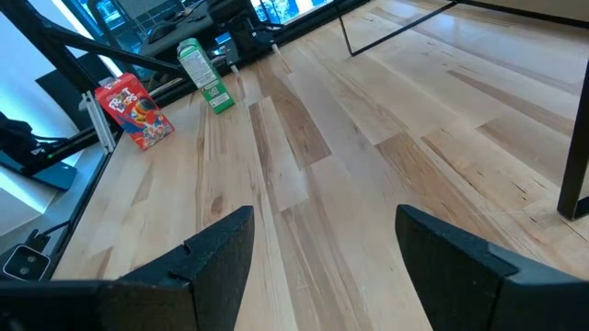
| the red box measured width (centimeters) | 7 |
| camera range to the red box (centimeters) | 52 |
